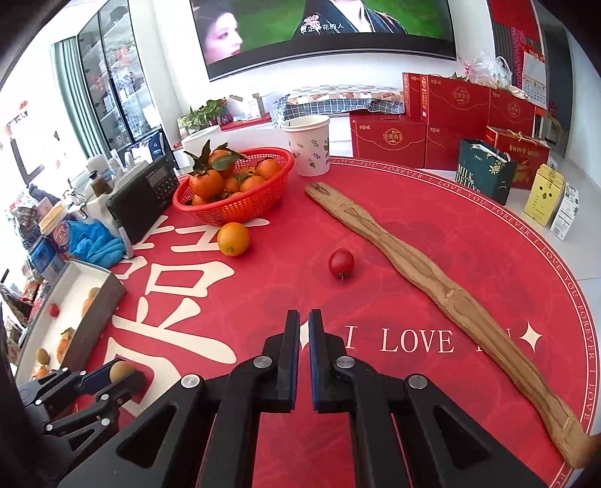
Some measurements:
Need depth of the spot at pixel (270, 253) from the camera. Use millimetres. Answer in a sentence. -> The spot at pixel (270, 253) is at a depth of 229 millimetres.
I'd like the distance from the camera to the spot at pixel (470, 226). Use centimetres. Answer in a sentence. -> The z-distance from the camera to the spot at pixel (470, 226) is 20.7 centimetres.
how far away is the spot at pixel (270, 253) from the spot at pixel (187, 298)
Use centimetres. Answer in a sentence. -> The spot at pixel (187, 298) and the spot at pixel (270, 253) sit about 9.5 centimetres from each other.
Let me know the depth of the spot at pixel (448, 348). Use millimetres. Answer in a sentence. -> Measured from the camera, the spot at pixel (448, 348) is 130 millimetres away.
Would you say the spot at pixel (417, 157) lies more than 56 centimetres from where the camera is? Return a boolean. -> true
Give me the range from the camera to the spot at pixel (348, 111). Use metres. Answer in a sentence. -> The spot at pixel (348, 111) has a depth from the camera of 1.184 metres.
